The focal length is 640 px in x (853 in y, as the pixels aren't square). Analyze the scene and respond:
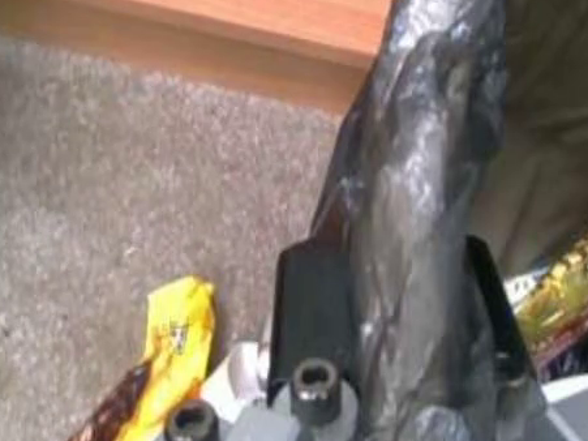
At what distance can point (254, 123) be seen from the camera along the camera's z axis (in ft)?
1.534

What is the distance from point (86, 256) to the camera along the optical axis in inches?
16.58

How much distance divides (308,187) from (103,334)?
153 millimetres

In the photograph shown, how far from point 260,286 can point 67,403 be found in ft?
0.416

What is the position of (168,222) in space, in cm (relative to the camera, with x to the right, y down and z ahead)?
(-8.4, 0.1, 43.3)

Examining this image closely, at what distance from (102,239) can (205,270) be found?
71mm

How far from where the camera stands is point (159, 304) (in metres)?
0.398

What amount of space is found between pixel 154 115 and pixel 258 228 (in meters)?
0.105

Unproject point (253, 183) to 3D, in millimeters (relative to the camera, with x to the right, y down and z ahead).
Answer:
(-28, -20, 447)

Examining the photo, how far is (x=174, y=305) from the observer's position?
396 millimetres

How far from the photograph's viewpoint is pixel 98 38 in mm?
473

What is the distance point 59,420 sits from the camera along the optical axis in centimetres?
38.2

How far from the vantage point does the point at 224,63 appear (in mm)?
466

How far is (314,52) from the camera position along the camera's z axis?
1.391 ft

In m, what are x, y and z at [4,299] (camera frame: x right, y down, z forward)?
(-0.182, 0.037, 0.408)

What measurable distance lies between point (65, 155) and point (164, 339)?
0.452 feet

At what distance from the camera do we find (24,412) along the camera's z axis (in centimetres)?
38.2
